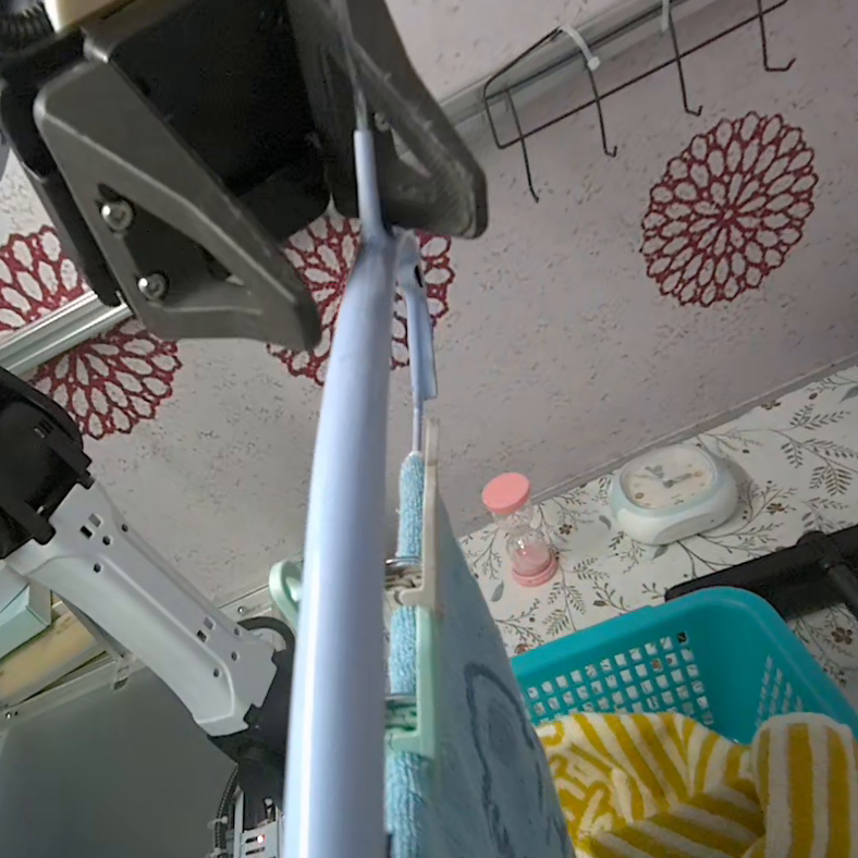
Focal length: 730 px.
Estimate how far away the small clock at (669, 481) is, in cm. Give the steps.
True size ≈ 9.2 cm
Edge pixels: (659, 448), (686, 536)
Apparent size = √((686 − 659)² + (536 − 448)²) = 92 px
Depth = focal length × true size ÷ apparent size = 730 × 9.2 ÷ 92 = 73.0 cm
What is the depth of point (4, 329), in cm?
72.4
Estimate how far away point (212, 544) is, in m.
0.882
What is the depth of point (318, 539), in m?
0.108
